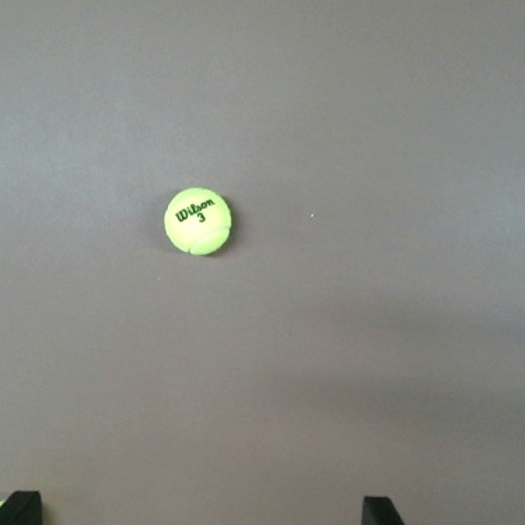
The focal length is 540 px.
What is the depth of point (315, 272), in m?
0.604
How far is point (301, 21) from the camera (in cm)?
56.2
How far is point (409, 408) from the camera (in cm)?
62.5
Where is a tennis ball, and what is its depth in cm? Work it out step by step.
Position in the image: (196, 217)
Edge pixels: (164, 221), (231, 221)
Size in pixels = 231 - 164 = 67 px
Actual size ≈ 6.8 cm
Depth = focal length · actual size / size in pixels = 540 · 6.8 / 67 = 54.8 cm
